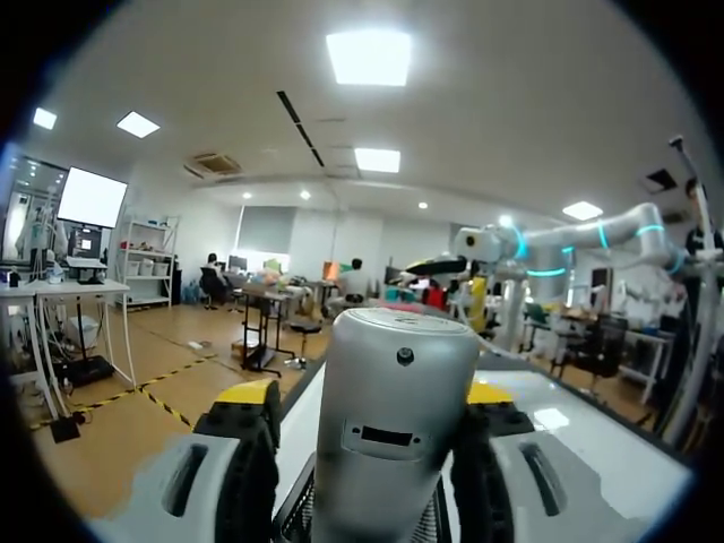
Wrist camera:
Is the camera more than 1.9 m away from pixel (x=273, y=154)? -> yes
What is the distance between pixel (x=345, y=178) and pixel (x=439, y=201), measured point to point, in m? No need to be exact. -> 1.7
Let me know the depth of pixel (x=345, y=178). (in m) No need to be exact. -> 3.7
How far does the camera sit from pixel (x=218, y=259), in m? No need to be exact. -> 4.8
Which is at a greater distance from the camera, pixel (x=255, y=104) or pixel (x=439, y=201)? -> pixel (x=439, y=201)
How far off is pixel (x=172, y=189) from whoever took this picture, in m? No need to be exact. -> 3.3
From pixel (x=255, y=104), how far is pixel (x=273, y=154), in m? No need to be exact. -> 1.2
